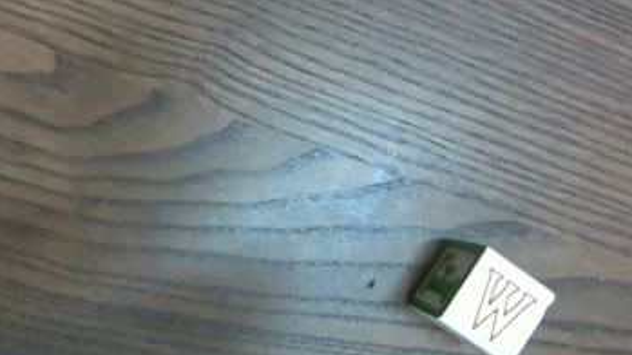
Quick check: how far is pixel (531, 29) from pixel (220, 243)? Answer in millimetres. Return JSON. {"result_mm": 144}
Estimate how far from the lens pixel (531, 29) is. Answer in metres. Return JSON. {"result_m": 0.243}
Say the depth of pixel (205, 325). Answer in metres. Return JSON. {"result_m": 0.210}
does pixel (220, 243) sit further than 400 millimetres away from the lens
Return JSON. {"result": false}
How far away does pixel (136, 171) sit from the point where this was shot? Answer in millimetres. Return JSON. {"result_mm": 206}
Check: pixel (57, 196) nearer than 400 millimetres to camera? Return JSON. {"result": true}
